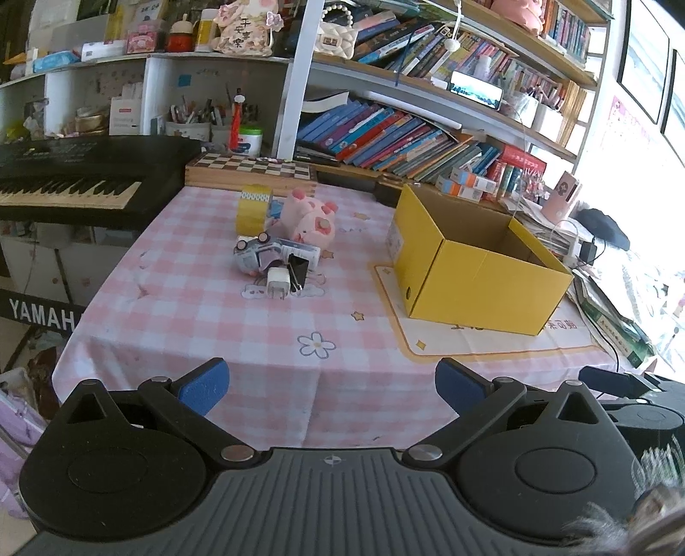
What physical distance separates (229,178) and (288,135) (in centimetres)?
20.4

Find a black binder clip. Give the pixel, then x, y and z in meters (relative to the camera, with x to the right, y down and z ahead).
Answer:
(298, 269), at (-0.039, -0.019, 0.393)

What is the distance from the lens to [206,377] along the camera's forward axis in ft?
0.355

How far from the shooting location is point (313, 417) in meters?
0.360

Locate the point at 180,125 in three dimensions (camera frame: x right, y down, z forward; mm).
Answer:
(-436, -461, 773)

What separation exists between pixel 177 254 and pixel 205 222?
0.111m

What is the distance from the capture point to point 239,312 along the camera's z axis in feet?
1.144

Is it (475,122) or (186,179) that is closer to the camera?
(186,179)

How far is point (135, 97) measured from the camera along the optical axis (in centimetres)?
68.0

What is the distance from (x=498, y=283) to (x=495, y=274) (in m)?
0.017

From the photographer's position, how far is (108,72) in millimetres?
733

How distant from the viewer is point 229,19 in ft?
1.700

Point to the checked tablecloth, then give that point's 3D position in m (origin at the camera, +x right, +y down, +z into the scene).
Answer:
(205, 308), at (-0.141, 0.027, 0.342)

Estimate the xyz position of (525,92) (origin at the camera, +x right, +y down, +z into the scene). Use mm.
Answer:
(558, -551, 667)

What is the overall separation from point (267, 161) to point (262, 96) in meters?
0.359

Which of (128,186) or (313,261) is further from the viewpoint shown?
(128,186)

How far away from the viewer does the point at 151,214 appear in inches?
19.60

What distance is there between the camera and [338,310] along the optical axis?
1.287 ft

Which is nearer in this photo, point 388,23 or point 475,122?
point 388,23
